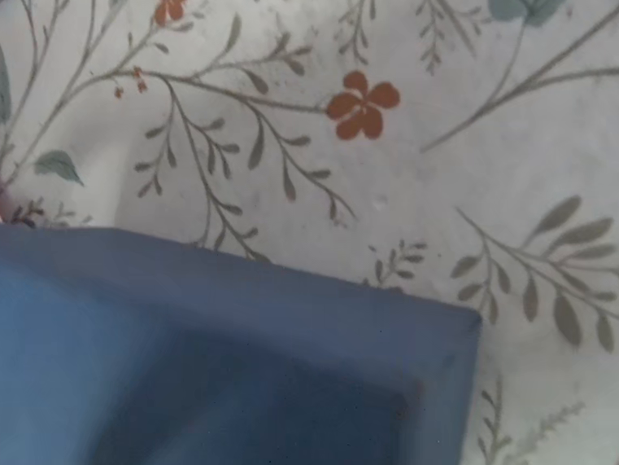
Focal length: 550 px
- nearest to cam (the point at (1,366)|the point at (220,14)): The point at (1,366).
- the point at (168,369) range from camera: 9.3 centimetres.
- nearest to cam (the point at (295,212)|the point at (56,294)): The point at (56,294).
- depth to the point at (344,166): 15.5 centimetres.
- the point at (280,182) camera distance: 16.3 centimetres.
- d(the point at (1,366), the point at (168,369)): 4.3 centimetres.
